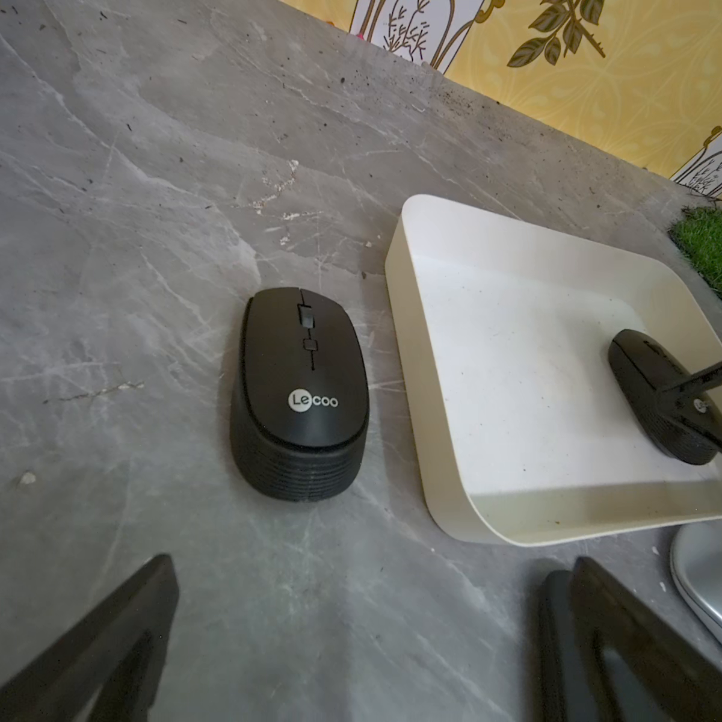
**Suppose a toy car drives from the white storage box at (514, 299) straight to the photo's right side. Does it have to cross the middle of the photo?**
No

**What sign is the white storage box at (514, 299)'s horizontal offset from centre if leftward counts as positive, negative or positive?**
Negative

